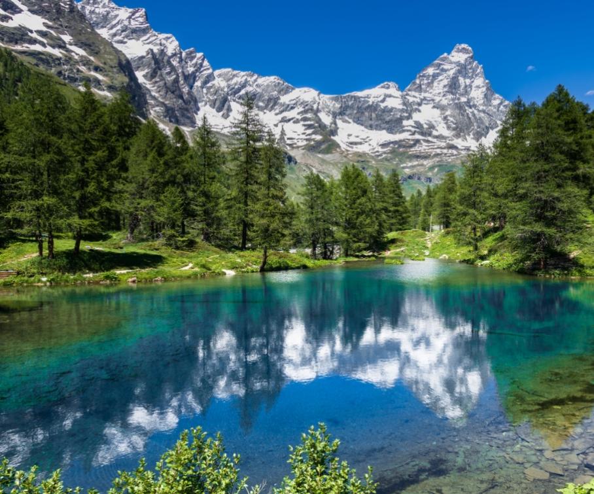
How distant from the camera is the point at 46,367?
14844 mm

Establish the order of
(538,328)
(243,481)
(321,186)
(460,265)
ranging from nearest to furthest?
(243,481), (538,328), (460,265), (321,186)

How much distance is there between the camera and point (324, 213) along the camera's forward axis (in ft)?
214

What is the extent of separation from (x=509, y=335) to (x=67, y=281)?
37.6 m

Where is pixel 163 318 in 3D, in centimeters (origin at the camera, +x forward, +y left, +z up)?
(2330, 851, -456)

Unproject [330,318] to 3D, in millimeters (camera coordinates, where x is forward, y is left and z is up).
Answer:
(23609, -2140, -4618)

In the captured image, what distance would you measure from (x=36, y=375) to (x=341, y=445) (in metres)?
12.1

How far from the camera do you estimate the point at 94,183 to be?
40938mm

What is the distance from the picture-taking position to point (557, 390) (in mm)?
12297

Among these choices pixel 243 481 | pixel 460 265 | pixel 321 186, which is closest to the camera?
pixel 243 481

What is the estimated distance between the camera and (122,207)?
149ft

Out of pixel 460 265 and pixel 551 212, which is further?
pixel 460 265

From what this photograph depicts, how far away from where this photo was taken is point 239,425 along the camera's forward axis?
10570 mm

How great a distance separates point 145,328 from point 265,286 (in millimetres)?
16682

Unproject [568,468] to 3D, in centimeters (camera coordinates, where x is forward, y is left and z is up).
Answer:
(826, -616, -501)

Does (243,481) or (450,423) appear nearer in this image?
(243,481)

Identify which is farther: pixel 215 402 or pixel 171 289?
pixel 171 289

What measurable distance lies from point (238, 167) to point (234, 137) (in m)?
5.17

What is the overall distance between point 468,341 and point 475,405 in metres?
7.29

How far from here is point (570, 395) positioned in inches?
469

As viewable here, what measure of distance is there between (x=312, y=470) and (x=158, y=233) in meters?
55.0

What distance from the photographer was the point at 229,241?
6269 centimetres

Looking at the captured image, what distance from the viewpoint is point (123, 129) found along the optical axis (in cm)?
7031
